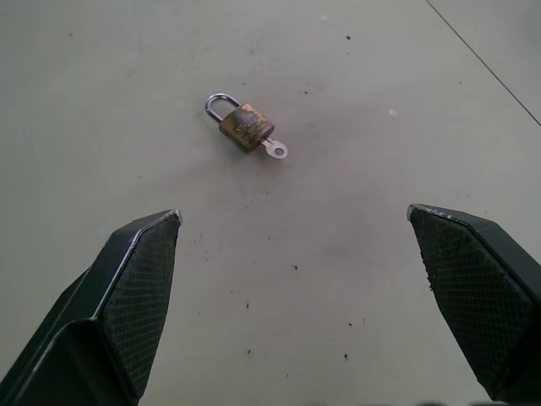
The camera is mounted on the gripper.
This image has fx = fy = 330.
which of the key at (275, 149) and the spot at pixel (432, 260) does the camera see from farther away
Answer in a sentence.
That's the key at (275, 149).
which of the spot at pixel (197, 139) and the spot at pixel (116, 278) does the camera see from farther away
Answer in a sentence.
That's the spot at pixel (197, 139).
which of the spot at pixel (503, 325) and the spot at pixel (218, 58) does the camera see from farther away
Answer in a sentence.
That's the spot at pixel (218, 58).
